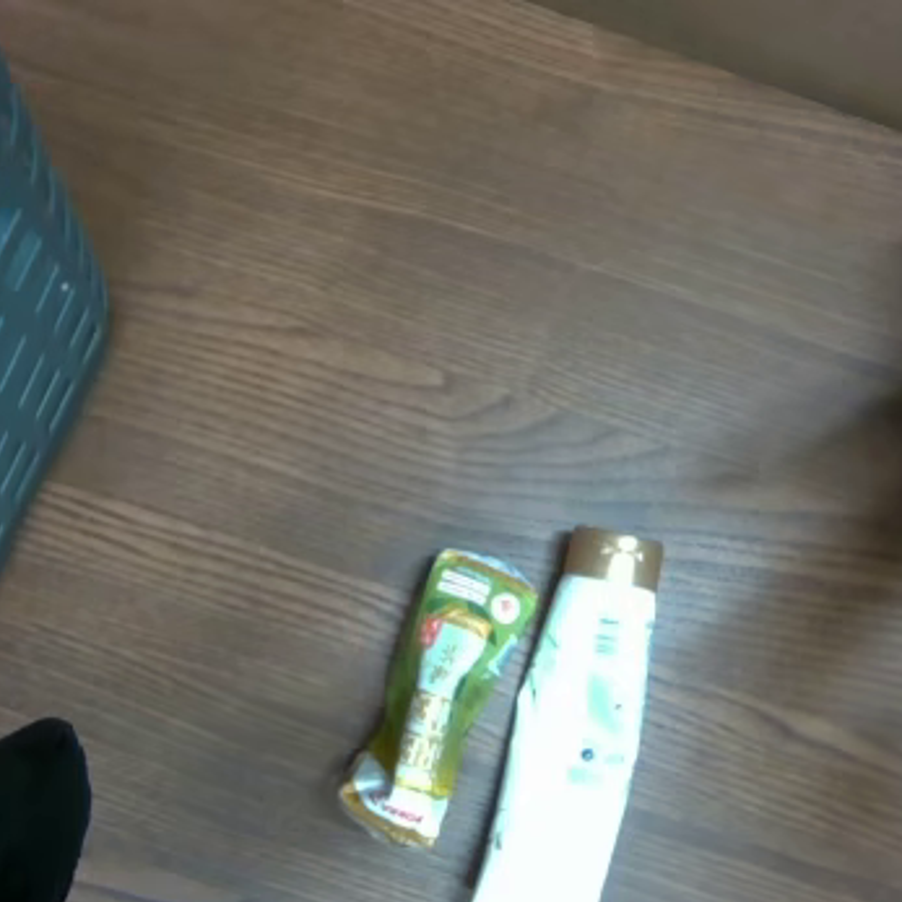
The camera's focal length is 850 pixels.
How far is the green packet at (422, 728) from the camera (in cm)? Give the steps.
Real size ≈ 13.6 cm
Opposite edges: (376, 836), (495, 562)
Apparent size = √((495 − 376)² + (836 − 562)²) = 299 px
Depth = focal length × real size ÷ apparent size = 850 × 13.6 ÷ 299 = 38.7 cm
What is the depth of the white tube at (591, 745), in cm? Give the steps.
Real size ≈ 5.9 cm
Opposite edges: (516, 728), (635, 756)
Apparent size = √((635 − 516)² + (756 − 728)²) = 122 px
Depth = focal length × real size ÷ apparent size = 850 × 5.9 ÷ 122 = 41.1 cm
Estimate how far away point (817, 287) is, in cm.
51.3
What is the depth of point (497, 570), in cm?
41.4
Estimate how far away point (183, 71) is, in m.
0.494
